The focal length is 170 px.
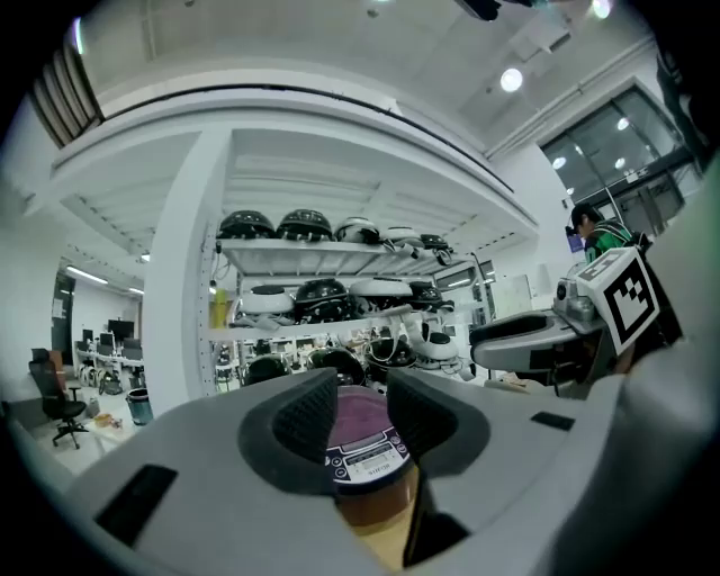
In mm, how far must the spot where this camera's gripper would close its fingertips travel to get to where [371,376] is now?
1066

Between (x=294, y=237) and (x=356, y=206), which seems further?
(x=356, y=206)

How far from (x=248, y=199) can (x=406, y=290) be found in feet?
6.409

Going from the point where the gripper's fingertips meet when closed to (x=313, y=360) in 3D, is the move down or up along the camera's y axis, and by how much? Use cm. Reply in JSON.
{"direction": "down", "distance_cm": 40.2}

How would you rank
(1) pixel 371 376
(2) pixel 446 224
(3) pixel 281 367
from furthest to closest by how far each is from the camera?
(2) pixel 446 224, (1) pixel 371 376, (3) pixel 281 367

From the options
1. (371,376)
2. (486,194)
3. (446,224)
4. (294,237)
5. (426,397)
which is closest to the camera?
(426,397)

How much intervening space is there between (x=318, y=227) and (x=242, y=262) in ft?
1.810

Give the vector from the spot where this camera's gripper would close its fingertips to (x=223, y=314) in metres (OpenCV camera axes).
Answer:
(-0.630, 0.077, 0.524)

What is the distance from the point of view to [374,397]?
399mm

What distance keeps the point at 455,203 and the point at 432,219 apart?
0.472 metres

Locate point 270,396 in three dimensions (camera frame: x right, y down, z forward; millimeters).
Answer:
(-45, 54, 68)

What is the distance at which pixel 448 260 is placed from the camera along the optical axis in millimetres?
1118

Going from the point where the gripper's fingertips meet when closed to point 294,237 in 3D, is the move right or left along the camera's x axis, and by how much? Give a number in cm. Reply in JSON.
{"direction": "left", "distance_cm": 33.6}

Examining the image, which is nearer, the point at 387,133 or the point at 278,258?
the point at 278,258

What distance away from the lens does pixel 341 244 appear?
88.6 cm

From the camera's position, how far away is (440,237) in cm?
129.2

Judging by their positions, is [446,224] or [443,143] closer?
[443,143]

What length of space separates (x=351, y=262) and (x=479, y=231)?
3.127 m

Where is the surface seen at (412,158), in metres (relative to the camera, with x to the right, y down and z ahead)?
(0.421, -1.071, 1.202)

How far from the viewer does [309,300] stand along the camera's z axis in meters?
0.797

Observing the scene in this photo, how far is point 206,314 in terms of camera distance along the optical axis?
0.578 m

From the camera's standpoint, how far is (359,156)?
1.117m

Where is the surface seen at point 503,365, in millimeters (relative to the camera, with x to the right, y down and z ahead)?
(130, 73, 122)

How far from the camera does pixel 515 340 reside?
121mm

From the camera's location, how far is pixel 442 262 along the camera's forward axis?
1112 mm

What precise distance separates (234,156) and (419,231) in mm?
2801

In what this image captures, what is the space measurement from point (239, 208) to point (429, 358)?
8.154 feet
